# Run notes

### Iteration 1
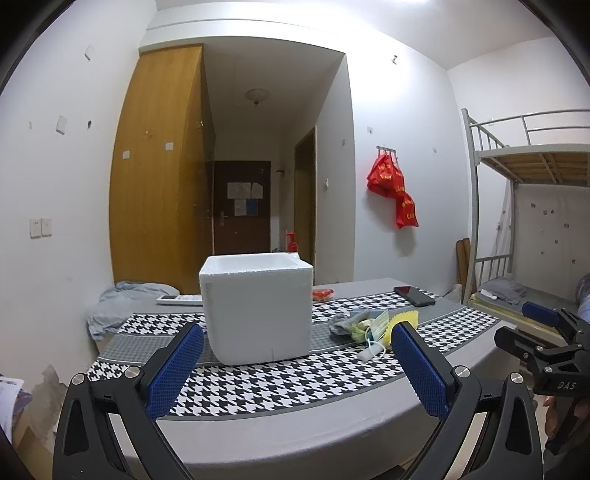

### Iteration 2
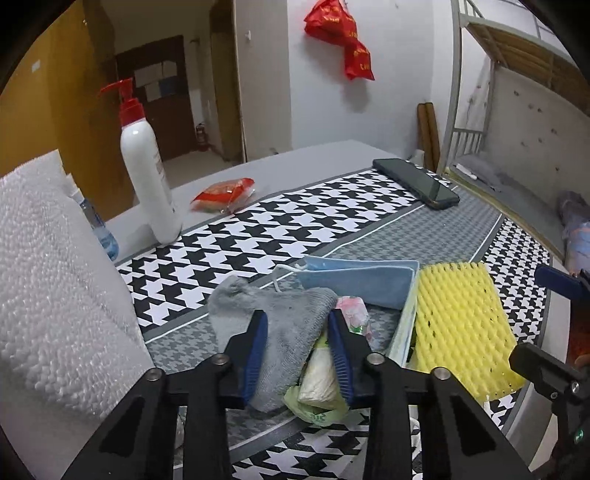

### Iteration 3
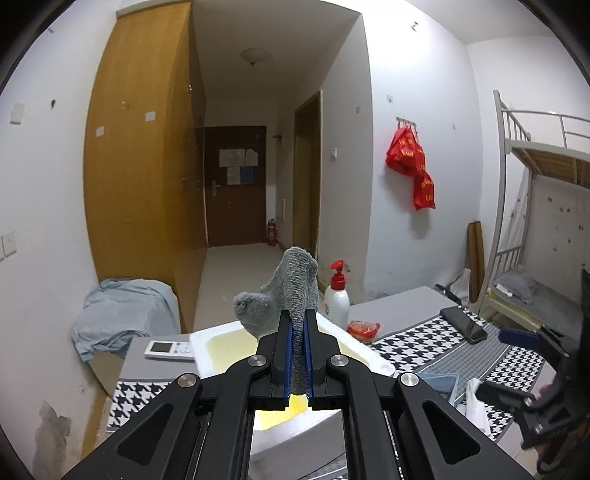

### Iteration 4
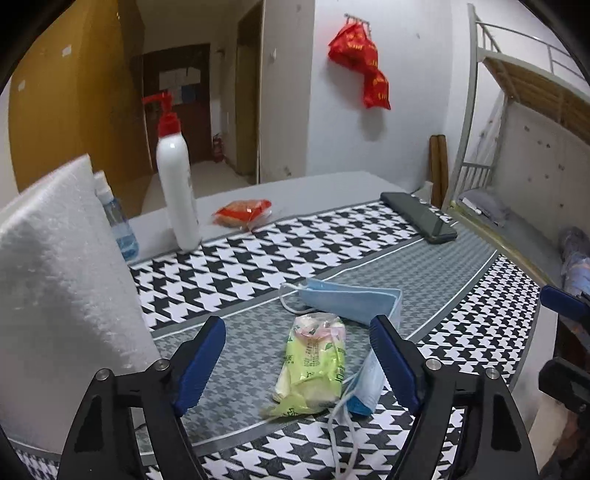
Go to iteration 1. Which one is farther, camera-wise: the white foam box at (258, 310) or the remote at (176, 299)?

The remote.

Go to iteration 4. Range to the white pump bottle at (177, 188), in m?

0.22 m.

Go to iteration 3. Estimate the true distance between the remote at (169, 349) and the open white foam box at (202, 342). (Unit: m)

0.25 m.

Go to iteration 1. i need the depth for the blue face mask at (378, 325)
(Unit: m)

0.42 m.

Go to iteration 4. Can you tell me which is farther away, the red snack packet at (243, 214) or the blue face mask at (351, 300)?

The red snack packet.

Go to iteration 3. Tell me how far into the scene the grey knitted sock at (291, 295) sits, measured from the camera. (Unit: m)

0.11 m.

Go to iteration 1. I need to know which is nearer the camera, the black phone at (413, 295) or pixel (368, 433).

Pixel (368, 433).

